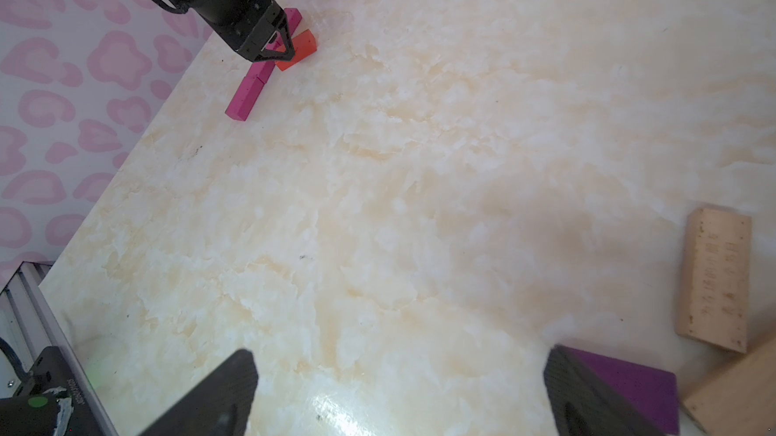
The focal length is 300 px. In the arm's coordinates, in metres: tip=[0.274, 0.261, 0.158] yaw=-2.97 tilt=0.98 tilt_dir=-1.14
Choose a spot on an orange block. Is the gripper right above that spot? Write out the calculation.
Orange block: pixel (304, 41)
Going straight down, the gripper lands at: (468, 361)
Gap right in the image ~ -0.182 m
Gap up in the image ~ 0.363 m
Image right, in the arm's axes = (cos(yaw), sin(yaw)) = (cos(-2.97), sin(-2.97)) = (-0.985, -0.171)
Image up, in the arm's axes = (-sin(yaw), cos(yaw)) = (0.171, -0.985)
Move = gap right * image right + gap up * image up = -0.182 * (-0.985, -0.171) + 0.363 * (0.171, -0.985) = (0.241, -0.326) m
Target = tip + move = (0.274, 0.261) + (0.241, -0.326) = (0.515, -0.065) m
Length of the move = sqrt(0.241**2 + (-0.326)**2) = 0.405 m
Lined up (within 0.02 m)? 0.405 >= 0.02, so no
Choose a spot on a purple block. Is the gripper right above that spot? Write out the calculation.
Purple block: pixel (646, 385)
Going straight down, the gripper lands at: (468, 361)
Gap right in the image ~ 0.101 m
Gap up in the image ~ -0.010 m
Image right, in the arm's axes = (cos(yaw), sin(yaw)) = (cos(-2.97), sin(-2.97)) = (-0.985, -0.171)
Image up, in the arm's axes = (-sin(yaw), cos(yaw)) = (0.171, -0.985)
Move = gap right * image right + gap up * image up = 0.101 * (-0.985, -0.171) + (-0.010) * (0.171, -0.985) = (-0.101, -0.007) m
Target = tip + move = (0.274, 0.261) + (-0.101, -0.007) = (0.173, 0.254) m
Length of the move = sqrt((-0.101)**2 + (-0.007)**2) = 0.101 m
Lined up (within 0.02 m)? 0.101 >= 0.02, so no
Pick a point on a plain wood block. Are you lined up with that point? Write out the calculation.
Plain wood block: pixel (711, 319)
Going straight down, the gripper lands at: (468, 361)
Gap right in the image ~ 0.142 m
Gap up in the image ~ 0.021 m
Image right, in the arm's axes = (cos(yaw), sin(yaw)) = (cos(-2.97), sin(-2.97)) = (-0.985, -0.171)
Image up, in the arm's axes = (-sin(yaw), cos(yaw)) = (0.171, -0.985)
Move = gap right * image right + gap up * image up = 0.142 * (-0.985, -0.171) + 0.021 * (0.171, -0.985) = (-0.136, -0.045) m
Target = tip + move = (0.274, 0.261) + (-0.136, -0.045) = (0.138, 0.216) m
Length of the move = sqrt((-0.136)**2 + (-0.045)**2) = 0.143 m
Lined up (within 0.02 m)? 0.143 >= 0.02, so no
